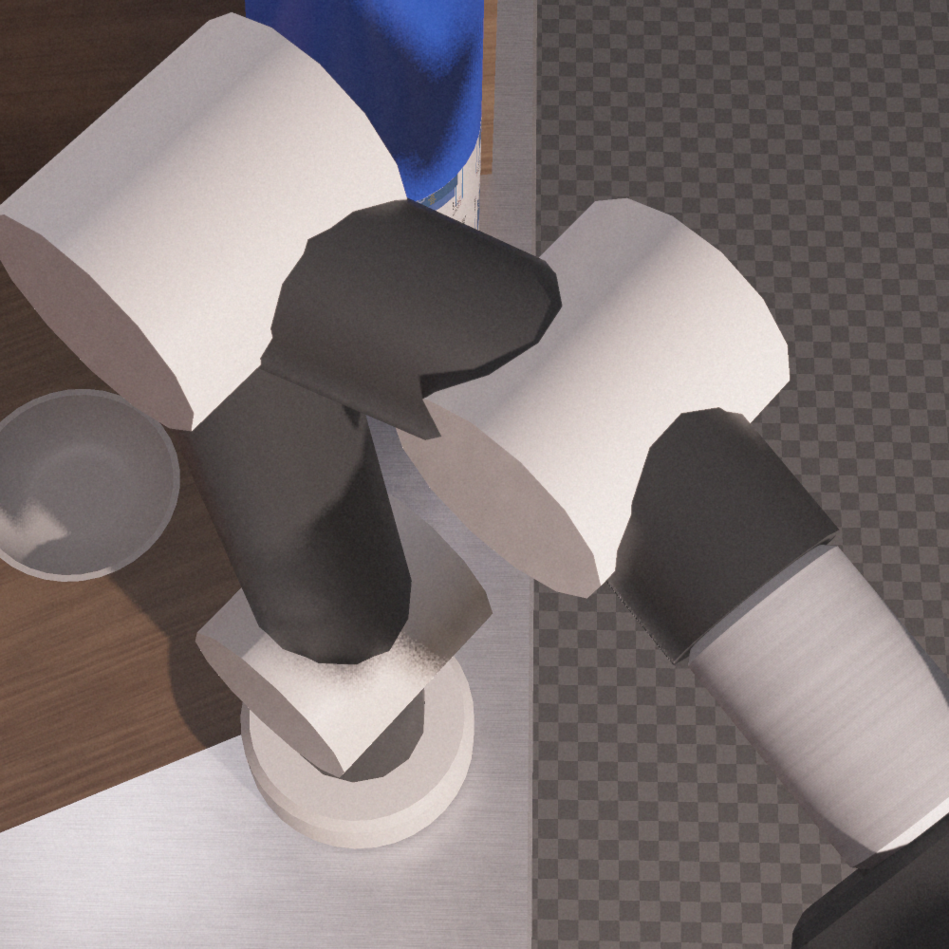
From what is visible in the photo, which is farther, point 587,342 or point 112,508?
point 112,508

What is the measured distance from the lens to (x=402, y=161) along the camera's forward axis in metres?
0.80

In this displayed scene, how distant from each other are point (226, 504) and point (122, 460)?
1.074 ft

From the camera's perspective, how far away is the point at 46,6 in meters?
0.85

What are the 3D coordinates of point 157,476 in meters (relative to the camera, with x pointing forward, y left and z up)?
(0.937, 0.142, -0.001)

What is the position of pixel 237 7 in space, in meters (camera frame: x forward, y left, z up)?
(0.863, 0.097, 0.192)

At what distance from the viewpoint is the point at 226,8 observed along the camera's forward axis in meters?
0.86

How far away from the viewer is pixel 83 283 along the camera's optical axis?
50.8 centimetres

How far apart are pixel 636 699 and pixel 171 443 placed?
822 mm

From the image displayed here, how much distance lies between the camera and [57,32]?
865 millimetres

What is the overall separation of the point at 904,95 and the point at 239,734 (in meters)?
1.22

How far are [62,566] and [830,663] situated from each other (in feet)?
1.56

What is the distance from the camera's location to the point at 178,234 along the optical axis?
507 millimetres

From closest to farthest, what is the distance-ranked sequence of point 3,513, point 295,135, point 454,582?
point 295,135 < point 454,582 < point 3,513

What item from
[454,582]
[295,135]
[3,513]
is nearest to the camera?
[295,135]

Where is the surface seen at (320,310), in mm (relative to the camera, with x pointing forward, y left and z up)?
(528, 39, 41)

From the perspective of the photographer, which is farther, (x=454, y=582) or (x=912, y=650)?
(x=454, y=582)

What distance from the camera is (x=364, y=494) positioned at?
652mm

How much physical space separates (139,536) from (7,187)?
17.8 centimetres

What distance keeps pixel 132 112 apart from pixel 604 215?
12.8cm

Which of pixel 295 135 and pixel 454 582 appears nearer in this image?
pixel 295 135

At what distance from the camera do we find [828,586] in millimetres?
536

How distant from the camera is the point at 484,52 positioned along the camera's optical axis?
36.23 inches
